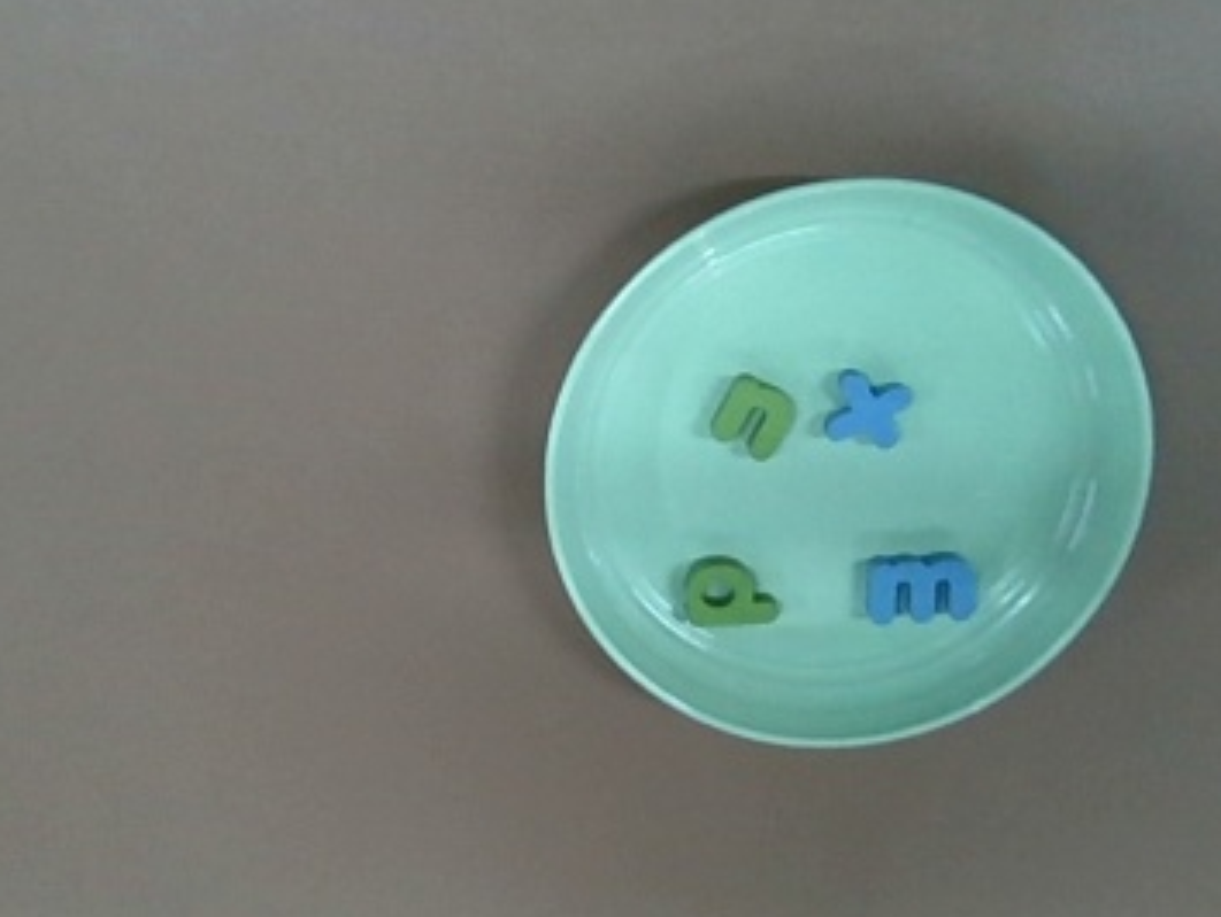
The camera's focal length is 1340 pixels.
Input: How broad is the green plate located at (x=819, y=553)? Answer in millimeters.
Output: I'd put it at 199 mm.
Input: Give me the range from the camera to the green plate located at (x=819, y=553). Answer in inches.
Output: Maybe 19 in.
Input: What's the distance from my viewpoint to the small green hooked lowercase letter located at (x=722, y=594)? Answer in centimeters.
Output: About 49 cm from the camera.
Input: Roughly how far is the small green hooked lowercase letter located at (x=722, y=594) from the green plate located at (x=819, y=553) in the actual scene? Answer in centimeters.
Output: It comes to 4 cm.
